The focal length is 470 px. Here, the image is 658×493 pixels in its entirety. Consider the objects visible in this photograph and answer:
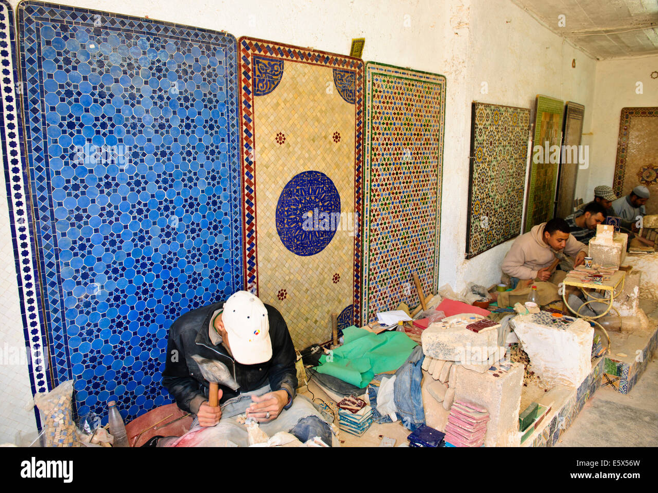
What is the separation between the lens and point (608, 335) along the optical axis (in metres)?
4.50

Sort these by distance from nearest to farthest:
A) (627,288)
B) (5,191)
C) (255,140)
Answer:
1. (5,191)
2. (255,140)
3. (627,288)

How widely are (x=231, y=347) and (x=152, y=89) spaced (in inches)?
59.4

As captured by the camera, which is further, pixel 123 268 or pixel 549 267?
pixel 549 267

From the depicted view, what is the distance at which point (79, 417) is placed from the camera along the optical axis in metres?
2.57

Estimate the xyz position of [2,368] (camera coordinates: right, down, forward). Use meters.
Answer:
(-1.60, 0.60, 2.29)

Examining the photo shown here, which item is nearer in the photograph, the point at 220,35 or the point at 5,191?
the point at 5,191

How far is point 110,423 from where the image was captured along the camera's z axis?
8.67 ft

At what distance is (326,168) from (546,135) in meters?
4.98

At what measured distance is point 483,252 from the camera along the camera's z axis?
19.3ft

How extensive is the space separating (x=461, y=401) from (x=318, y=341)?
55.0 inches

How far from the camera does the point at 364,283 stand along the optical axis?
14.1ft

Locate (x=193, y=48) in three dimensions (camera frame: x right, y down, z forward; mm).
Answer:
(-800, -1166, 2750)

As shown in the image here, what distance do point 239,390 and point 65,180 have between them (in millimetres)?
1509

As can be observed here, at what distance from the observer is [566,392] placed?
11.3 ft

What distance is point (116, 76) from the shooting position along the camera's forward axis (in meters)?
2.48

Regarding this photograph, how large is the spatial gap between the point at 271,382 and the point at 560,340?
2231 mm

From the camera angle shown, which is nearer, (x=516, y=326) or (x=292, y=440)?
(x=292, y=440)

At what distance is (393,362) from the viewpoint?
3696 millimetres

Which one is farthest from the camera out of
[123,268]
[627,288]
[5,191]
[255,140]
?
[627,288]

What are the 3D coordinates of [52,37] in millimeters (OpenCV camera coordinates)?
(-1338, -1011, 2264)

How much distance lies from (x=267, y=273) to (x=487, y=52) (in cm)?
379

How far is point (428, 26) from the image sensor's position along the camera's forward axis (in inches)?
184
